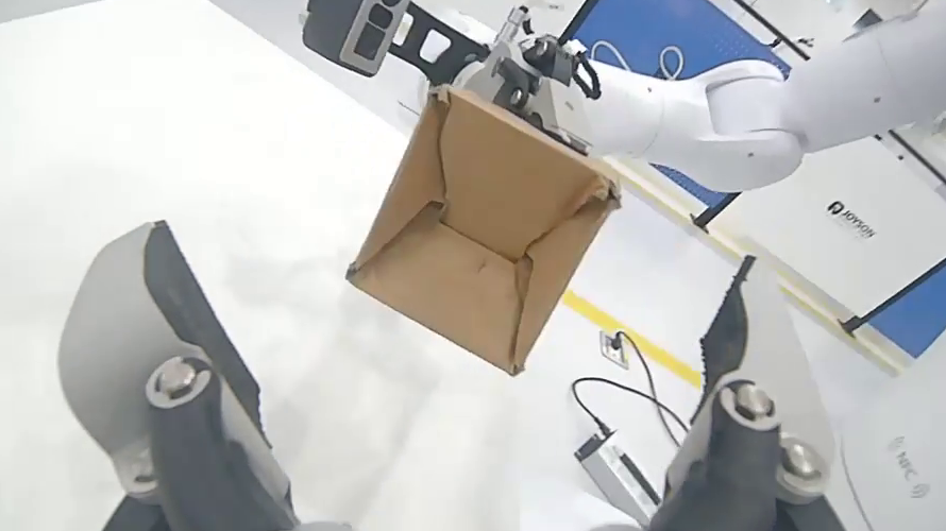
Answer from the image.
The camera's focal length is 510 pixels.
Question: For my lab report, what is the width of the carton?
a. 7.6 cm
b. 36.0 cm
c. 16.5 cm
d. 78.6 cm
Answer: a.

